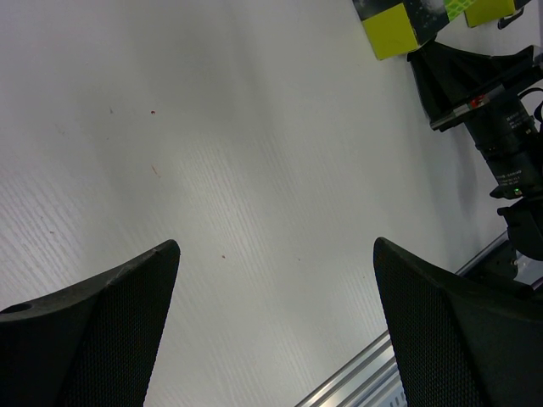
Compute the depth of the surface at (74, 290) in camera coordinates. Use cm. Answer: 9.0 cm
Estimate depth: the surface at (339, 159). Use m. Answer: 0.348 m
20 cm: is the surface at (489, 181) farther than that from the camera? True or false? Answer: True
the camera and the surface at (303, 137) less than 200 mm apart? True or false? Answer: False
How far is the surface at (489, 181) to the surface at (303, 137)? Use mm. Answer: 329 mm
